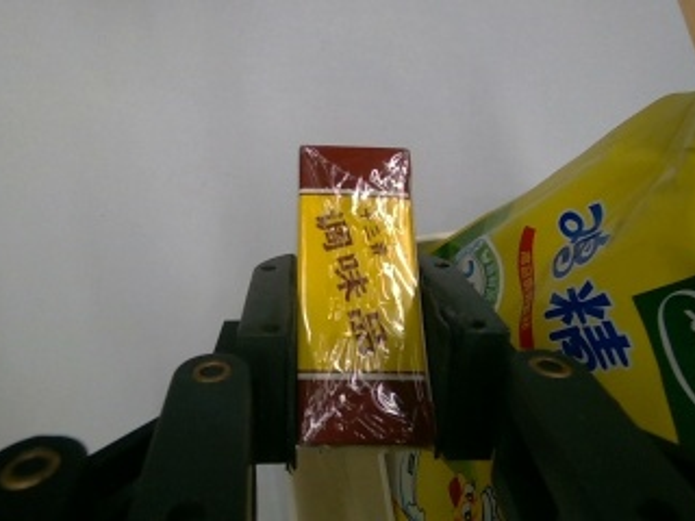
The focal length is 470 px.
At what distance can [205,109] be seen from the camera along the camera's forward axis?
261 millimetres

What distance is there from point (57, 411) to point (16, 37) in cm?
20.1

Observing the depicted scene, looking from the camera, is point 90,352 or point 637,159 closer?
point 637,159

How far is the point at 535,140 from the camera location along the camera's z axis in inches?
12.41

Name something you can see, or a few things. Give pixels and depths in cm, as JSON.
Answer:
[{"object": "yellow pouch", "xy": [611, 305], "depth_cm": 11.3}, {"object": "small box", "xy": [357, 296], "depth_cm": 9.1}]

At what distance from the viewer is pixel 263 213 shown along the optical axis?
25.7 centimetres

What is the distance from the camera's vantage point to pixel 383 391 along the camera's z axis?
86 mm

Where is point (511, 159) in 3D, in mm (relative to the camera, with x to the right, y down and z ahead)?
(103, -64, 307)

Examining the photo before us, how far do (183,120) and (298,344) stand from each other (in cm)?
21.0

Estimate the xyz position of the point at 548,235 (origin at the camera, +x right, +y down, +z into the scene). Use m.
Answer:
(0.060, -0.007, 0.146)

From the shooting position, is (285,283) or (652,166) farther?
(652,166)

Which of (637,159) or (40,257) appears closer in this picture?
(637,159)

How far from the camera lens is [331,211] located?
9.6cm

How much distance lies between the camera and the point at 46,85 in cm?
24.1

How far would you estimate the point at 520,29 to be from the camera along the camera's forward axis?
0.333 m

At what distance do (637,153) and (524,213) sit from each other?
0.039 meters

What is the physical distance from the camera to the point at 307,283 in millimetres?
91

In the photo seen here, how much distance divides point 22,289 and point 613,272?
0.797ft
